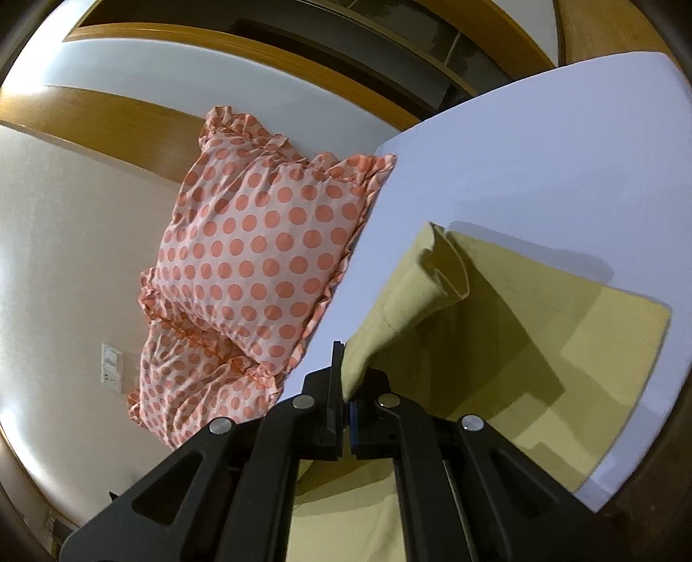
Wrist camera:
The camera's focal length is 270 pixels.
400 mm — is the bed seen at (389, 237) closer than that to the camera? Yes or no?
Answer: Yes.
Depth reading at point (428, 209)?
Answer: Around 265 mm.
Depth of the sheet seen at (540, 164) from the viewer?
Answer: About 141 mm from the camera.
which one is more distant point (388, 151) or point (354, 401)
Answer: Point (388, 151), it's more distant.
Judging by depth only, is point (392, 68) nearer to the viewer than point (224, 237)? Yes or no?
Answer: No.
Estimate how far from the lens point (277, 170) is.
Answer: Roughly 414 mm.
